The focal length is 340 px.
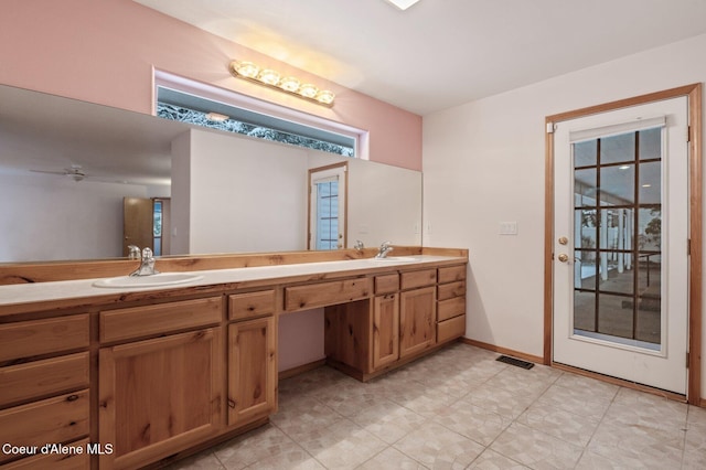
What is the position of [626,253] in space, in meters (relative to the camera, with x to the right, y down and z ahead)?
(1.92, 0.13, 2.37)

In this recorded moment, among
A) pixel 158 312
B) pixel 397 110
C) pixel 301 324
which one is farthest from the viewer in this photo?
pixel 397 110

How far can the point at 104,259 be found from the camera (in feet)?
5.70

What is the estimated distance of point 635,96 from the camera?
7.50ft

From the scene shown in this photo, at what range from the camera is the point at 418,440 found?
169 cm

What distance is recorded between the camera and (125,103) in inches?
70.4

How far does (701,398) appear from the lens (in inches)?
81.0

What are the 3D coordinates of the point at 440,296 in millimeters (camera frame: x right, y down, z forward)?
(748, 522, 2873)

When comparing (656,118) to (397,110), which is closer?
(656,118)

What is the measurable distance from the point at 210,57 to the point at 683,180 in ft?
9.98

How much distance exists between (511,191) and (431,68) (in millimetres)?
1217

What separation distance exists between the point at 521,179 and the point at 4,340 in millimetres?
3181

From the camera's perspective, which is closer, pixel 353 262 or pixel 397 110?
pixel 353 262

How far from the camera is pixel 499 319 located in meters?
2.97

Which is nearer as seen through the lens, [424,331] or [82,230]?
[82,230]

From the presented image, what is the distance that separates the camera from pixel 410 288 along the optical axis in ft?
8.48

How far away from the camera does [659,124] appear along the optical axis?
7.18 ft

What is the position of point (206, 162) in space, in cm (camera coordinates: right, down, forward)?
(-90, -44, 207)

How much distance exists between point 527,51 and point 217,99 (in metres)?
2.09

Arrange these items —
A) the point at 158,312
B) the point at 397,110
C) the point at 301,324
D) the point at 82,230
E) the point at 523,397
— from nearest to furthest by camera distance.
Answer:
1. the point at 158,312
2. the point at 82,230
3. the point at 523,397
4. the point at 301,324
5. the point at 397,110

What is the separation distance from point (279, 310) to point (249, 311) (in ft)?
0.60

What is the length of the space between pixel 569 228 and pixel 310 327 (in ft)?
7.01

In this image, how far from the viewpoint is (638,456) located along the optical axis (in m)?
1.59
